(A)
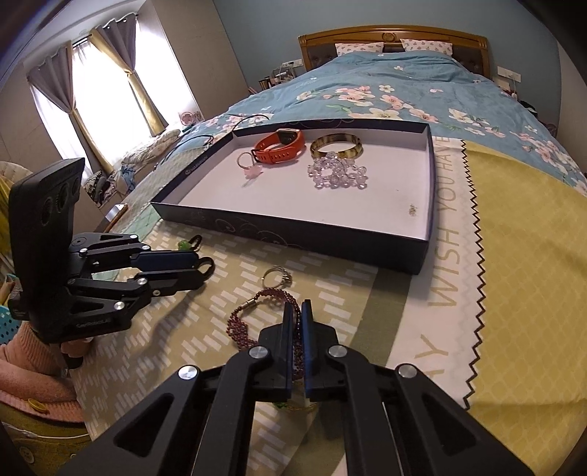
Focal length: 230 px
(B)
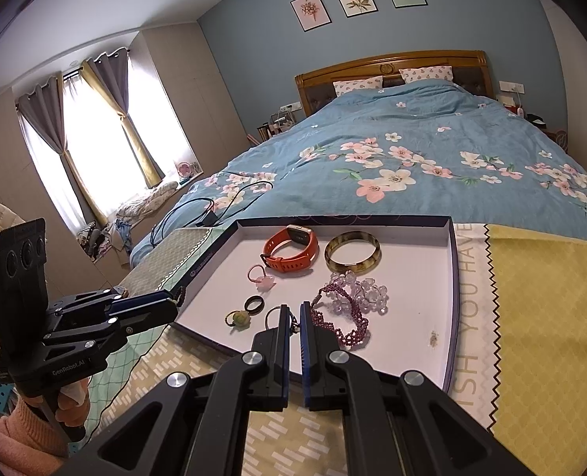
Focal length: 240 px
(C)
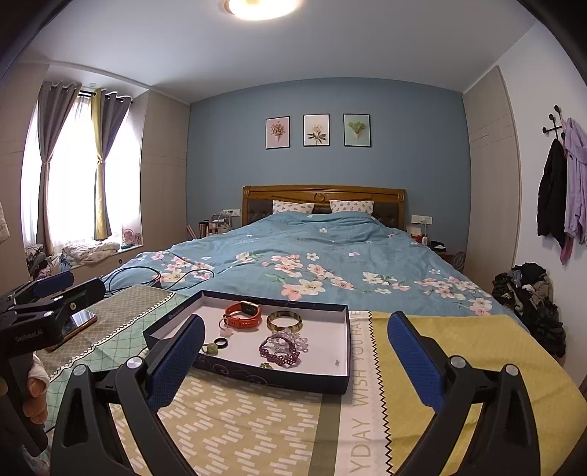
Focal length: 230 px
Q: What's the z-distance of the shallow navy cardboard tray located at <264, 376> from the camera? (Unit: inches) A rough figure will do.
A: 9 inches
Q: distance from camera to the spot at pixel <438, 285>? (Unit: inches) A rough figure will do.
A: 30 inches
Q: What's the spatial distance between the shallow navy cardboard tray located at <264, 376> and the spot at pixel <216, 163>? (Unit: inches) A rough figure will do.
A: 114 inches
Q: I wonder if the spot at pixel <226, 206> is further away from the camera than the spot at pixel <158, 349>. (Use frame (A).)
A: Yes
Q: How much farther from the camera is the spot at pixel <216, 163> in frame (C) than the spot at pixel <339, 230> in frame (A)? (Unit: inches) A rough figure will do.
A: 98 inches
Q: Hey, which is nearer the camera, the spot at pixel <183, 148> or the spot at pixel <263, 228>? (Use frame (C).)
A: The spot at pixel <263, 228>
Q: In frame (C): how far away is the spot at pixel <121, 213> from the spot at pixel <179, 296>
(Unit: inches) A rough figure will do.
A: 98 inches
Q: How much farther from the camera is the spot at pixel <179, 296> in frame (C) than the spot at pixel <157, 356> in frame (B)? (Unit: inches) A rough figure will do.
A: 9 inches
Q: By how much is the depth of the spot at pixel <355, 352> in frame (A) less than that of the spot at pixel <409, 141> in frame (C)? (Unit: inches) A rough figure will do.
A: 77 inches
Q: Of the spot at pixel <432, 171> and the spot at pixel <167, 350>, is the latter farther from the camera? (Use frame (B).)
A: No
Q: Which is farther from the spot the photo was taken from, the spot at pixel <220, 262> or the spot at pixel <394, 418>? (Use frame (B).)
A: The spot at pixel <220, 262>
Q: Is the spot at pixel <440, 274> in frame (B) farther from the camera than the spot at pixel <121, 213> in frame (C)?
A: No
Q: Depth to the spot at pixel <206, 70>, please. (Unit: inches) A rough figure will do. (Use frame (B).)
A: 87 inches
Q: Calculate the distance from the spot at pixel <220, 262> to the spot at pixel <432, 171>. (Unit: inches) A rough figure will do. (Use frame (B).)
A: 21 inches
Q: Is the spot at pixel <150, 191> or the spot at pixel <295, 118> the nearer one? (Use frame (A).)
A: The spot at pixel <150, 191>
